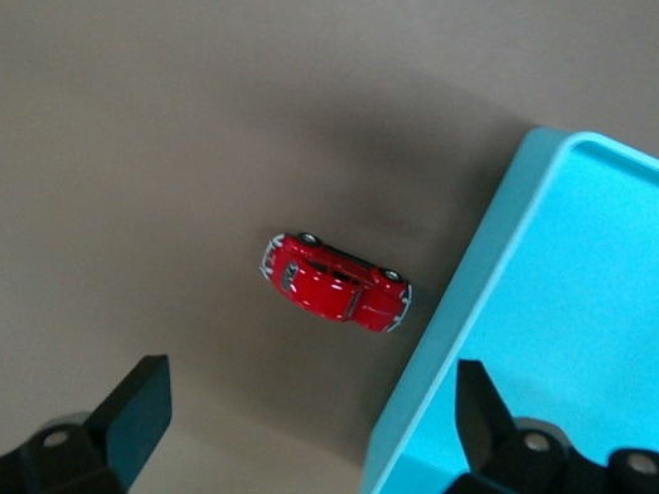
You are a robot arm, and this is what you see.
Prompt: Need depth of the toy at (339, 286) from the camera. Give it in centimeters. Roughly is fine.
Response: approximately 35 centimeters

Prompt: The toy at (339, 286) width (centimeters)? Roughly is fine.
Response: approximately 5 centimeters

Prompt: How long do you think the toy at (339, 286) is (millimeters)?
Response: approximately 117 millimeters

